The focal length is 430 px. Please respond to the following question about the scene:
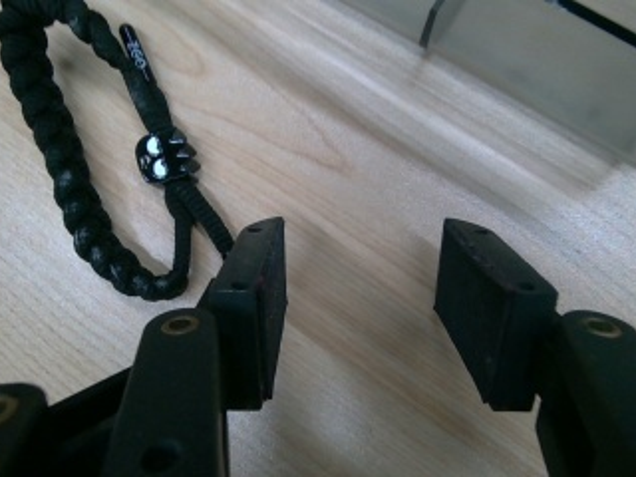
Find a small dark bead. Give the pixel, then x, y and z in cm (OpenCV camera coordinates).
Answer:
(163,158), at (-3.9, -2.1, 11.1)

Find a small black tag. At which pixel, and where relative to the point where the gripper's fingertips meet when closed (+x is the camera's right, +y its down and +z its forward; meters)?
(134, 50), offset (-0.062, -0.058, 0.007)

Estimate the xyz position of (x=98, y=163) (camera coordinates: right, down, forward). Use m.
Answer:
(-0.061, -0.021, 0.121)

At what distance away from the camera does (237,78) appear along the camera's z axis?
12.1cm

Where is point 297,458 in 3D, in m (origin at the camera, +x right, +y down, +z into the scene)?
(-0.005, 0.056, 0.111)

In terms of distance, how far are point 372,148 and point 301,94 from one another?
2.5 cm

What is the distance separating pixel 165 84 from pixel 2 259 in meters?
0.066

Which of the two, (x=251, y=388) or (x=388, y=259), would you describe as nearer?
(x=251, y=388)

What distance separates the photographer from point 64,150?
11.1 cm

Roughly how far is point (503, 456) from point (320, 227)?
7.4 cm

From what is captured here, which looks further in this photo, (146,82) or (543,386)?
(146,82)

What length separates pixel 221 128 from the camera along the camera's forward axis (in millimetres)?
120

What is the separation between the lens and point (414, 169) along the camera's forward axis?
115mm

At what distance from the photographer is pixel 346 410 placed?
111 millimetres

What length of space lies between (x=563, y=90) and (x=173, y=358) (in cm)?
9.8

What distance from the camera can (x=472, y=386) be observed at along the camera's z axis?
0.109 m

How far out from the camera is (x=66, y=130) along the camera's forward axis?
0.378ft

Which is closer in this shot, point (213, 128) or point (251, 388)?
point (251, 388)

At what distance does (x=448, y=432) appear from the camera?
108 millimetres
